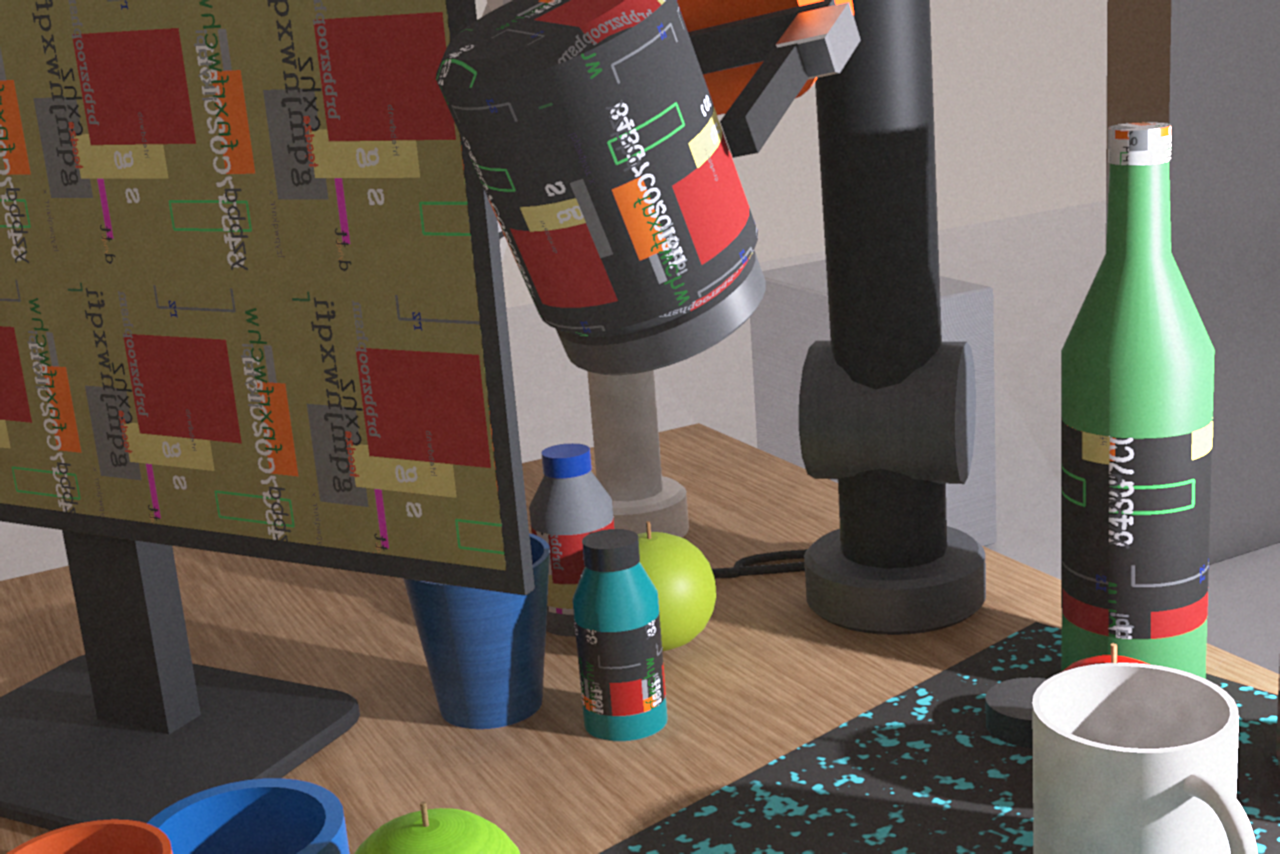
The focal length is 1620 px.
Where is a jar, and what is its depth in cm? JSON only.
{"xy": [607, 176], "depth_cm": 48.5}
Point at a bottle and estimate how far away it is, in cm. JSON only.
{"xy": [618, 640], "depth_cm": 84.9}
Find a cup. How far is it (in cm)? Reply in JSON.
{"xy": [485, 647], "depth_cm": 87.0}
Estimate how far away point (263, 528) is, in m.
0.798
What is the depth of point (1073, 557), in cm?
85.8
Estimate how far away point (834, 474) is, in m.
0.977
